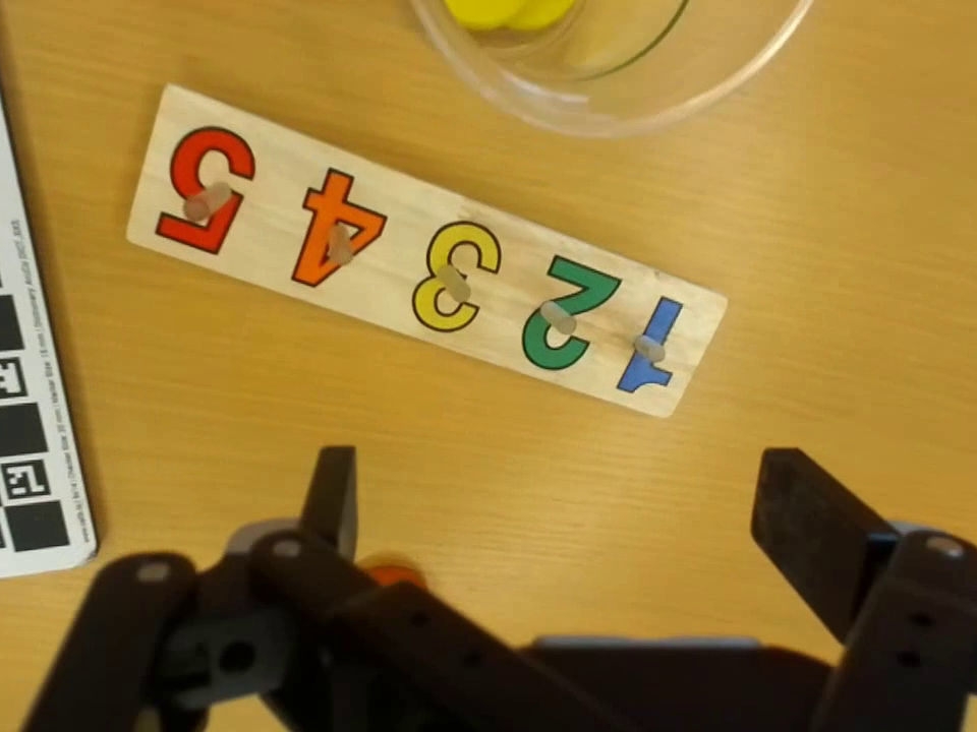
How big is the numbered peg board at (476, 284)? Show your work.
Physical size ~ 21.4 cm
Opposite edges: (145, 160), (696, 367)
Size in the image = sqrt((696 - 145)**2 + (367 - 160)**2) = 589 px
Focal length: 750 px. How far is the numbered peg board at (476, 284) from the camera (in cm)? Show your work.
Depth = focal length * physical size / size in the image = 750 * 21.4 / 589 = 27.2 cm
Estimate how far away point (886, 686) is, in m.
0.079
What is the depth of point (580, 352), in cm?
28.4
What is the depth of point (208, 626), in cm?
10.9
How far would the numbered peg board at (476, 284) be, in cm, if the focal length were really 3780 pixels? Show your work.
Depth = focal length * physical size / size in the image = 3780 * 21.4 / 589 = 137.3 cm
